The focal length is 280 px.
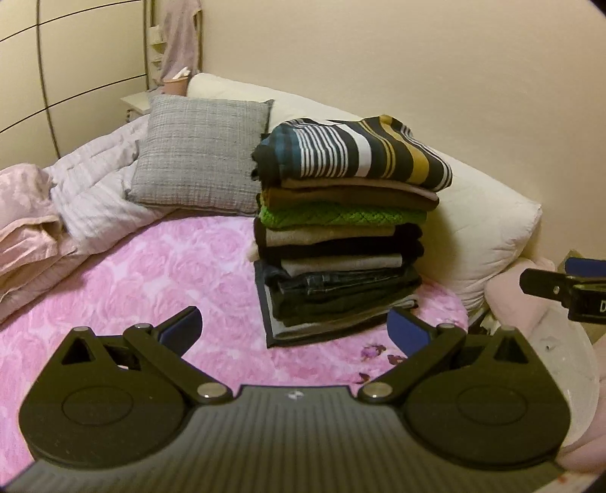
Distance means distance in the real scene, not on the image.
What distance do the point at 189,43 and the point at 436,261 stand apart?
1459 millimetres

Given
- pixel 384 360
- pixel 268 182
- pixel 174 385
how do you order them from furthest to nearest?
pixel 384 360
pixel 268 182
pixel 174 385

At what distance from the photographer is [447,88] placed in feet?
1.969

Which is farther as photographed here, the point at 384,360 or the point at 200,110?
the point at 200,110

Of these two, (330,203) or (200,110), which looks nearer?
(330,203)

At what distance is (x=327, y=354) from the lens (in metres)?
0.545

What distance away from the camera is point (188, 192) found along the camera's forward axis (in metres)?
0.747

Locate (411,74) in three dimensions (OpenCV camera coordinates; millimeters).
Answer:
(312, -483, 641)

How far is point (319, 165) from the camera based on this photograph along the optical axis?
35.7cm

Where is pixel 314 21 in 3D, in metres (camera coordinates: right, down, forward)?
(0.048, -0.741, 0.714)

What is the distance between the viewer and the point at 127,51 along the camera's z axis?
125.0 centimetres

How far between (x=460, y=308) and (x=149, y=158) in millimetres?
945

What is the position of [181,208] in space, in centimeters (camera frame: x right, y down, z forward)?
(-34.9, -11.4, 78.3)

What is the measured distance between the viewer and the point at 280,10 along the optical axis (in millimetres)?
754

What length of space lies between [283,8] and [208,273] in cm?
93.5

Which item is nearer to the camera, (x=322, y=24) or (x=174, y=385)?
(x=174, y=385)

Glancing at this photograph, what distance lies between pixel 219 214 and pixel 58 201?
0.561m

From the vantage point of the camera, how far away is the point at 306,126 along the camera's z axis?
41.2 centimetres

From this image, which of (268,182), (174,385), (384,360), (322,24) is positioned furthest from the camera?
(322,24)

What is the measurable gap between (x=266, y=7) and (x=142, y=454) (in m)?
1.201

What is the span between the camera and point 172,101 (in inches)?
28.42

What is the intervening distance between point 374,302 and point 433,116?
54.4 centimetres

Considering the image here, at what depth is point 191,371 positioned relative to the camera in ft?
0.227
